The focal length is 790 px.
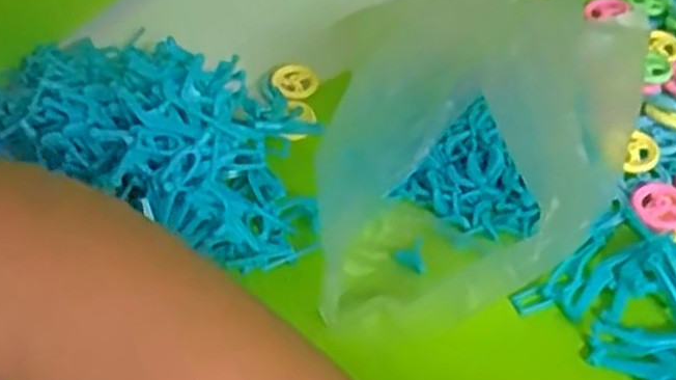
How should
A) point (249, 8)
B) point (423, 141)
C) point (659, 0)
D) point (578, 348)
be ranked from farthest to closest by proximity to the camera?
point (249, 8), point (659, 0), point (578, 348), point (423, 141)

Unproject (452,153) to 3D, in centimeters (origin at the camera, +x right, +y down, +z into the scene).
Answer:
(6.2, -2.0, 43.5)

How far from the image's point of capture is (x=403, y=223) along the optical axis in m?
0.412

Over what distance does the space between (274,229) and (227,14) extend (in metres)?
0.240

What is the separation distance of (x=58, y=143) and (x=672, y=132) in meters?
0.338

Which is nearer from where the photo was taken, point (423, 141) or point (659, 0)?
point (423, 141)

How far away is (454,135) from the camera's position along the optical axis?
0.431 meters

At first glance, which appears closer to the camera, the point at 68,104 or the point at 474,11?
the point at 474,11

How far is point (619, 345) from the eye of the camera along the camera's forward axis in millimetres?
373

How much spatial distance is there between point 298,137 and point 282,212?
62 mm

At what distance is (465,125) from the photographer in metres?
0.433

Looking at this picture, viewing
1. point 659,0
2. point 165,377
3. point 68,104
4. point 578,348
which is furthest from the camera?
point 659,0

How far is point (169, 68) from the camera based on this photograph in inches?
15.77

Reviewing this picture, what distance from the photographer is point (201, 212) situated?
1.254 ft

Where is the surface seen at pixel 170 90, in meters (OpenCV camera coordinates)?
(-0.083, -0.049, 0.386)

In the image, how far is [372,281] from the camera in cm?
40.6

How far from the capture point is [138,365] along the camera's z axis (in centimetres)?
25.6

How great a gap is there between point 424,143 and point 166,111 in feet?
0.433

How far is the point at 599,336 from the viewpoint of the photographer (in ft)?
1.234

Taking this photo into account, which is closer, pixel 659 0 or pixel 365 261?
pixel 365 261

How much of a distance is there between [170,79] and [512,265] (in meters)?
0.191

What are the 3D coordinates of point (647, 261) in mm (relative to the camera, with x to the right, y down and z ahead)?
(149, 34, 389)

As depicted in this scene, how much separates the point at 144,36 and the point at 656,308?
1.179 ft
